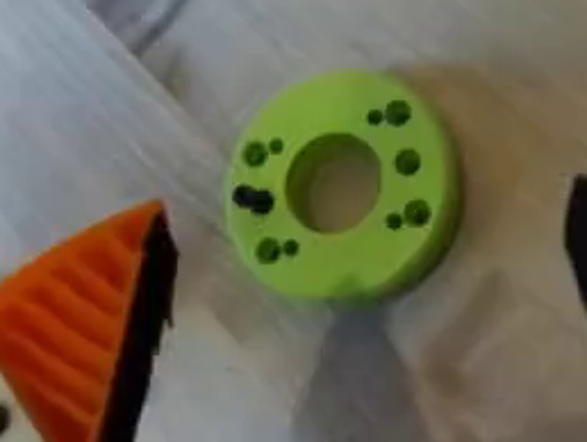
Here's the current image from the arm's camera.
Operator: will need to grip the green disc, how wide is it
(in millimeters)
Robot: 91 millimetres.
